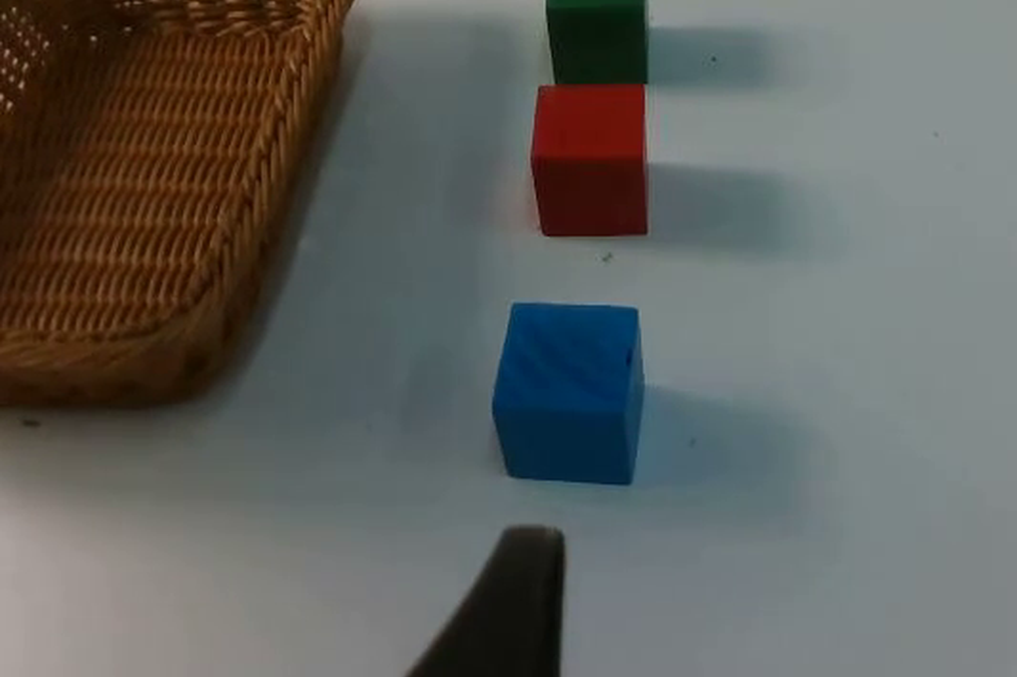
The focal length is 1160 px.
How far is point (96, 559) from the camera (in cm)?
44.1
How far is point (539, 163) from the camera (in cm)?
50.1
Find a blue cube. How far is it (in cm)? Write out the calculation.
Position in the image: (567, 391)
Opposite edges: (565, 480), (571, 305)
Span in pixels = sqrt((571 - 565)^2 + (480 - 305)^2) = 175 px
True span: about 6.8 cm
Depth = focal length * true span / span in pixels = 1160 * 6.8 / 175 = 45.1 cm
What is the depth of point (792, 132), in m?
0.576
